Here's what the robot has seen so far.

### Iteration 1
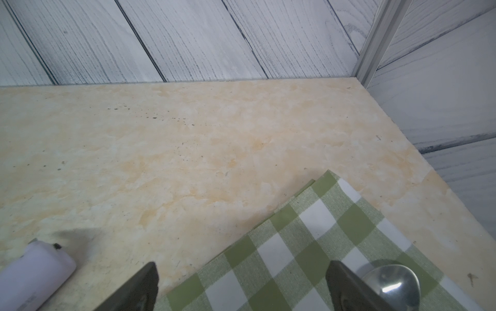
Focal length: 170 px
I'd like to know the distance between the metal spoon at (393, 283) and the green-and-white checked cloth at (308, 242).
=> 2.4 inches
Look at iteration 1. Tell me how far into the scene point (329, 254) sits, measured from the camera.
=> 5.6 inches
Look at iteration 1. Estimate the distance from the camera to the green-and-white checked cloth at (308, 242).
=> 5.8 inches

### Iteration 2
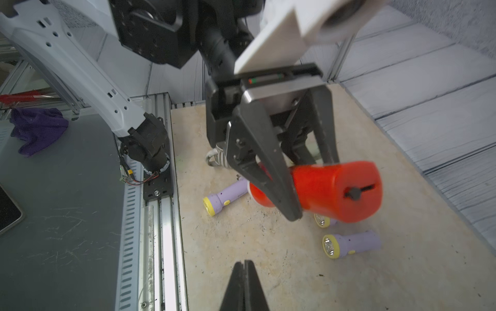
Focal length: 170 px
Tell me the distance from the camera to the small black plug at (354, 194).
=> 3.5 inches
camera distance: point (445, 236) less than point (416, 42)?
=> yes
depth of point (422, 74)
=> 20.0 inches
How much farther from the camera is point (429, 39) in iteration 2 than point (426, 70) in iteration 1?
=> 8.3 inches
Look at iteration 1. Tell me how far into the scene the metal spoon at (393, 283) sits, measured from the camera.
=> 4.9 inches

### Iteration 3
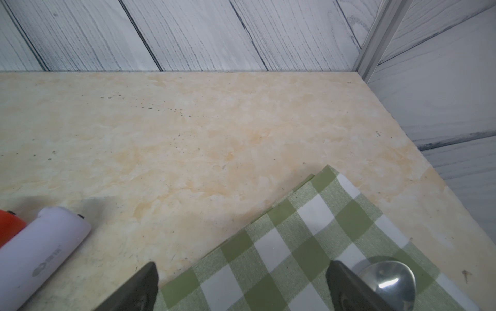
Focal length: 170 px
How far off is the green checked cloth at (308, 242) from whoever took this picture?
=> 6.0 inches
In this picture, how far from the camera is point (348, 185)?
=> 7.1 inches
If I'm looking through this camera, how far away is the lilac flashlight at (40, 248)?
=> 5.3 inches
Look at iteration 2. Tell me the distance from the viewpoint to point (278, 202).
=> 5.0 inches
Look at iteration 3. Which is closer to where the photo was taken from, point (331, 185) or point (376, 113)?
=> point (331, 185)
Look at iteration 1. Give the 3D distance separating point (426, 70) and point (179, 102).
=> 16.0 inches
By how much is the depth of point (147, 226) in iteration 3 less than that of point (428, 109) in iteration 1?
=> 3.9 inches
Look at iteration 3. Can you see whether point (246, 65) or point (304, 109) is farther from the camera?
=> point (246, 65)
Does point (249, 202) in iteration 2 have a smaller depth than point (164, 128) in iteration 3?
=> no
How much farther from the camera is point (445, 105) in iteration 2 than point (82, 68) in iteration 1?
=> 4.8 inches
